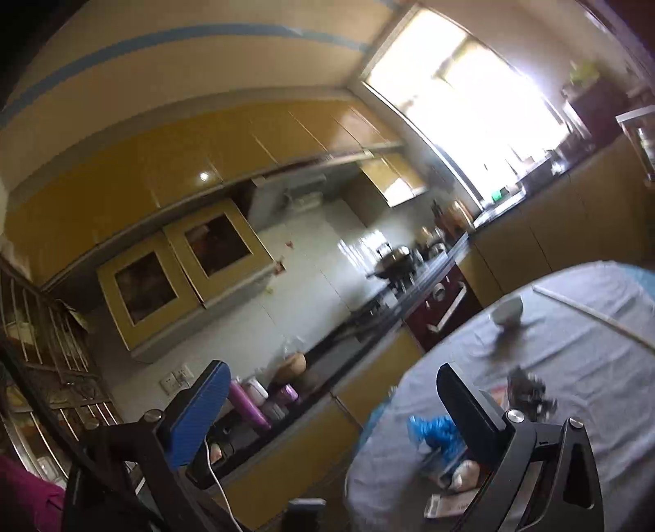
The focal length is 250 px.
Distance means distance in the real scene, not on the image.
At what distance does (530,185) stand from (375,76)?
1786 mm

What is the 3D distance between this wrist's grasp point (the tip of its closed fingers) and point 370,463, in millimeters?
529

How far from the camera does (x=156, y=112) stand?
94.5 cm

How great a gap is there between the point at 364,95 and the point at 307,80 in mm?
634

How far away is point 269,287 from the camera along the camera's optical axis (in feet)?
4.58

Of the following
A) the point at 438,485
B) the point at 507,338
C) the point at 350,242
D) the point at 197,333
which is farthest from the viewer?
the point at 350,242

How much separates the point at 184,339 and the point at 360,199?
148.5cm

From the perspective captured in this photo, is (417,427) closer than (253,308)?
Yes

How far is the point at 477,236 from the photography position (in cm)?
146.0

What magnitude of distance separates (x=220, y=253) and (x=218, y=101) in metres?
1.12

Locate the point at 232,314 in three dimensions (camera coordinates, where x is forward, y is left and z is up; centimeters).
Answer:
(125.1, 52.1, -13.4)

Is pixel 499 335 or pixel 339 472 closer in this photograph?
pixel 499 335

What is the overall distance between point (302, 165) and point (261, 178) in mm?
253

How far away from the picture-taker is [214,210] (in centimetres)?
102.8

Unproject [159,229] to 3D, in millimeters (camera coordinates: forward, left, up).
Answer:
(876, 736, 252)

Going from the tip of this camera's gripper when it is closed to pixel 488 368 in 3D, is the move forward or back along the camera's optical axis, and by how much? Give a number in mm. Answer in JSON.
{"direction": "forward", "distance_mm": 386}

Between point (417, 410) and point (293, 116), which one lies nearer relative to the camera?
point (417, 410)

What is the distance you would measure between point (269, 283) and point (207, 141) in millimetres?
882

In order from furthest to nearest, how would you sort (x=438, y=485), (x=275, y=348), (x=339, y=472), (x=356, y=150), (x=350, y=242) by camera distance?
(x=350, y=242) → (x=356, y=150) → (x=275, y=348) → (x=339, y=472) → (x=438, y=485)

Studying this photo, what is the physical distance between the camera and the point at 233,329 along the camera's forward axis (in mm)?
1229

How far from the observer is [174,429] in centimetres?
6.7

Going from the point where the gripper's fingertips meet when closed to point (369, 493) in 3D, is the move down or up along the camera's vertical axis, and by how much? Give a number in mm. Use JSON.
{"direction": "down", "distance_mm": 387}

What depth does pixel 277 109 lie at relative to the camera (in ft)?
4.52

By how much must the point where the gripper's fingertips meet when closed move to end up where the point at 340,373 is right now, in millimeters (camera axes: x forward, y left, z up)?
(668, -29, -241)

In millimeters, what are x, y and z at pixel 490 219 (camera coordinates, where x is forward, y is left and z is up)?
(1345, -1021, 441)

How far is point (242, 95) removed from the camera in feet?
4.23

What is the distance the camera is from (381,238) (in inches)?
76.32
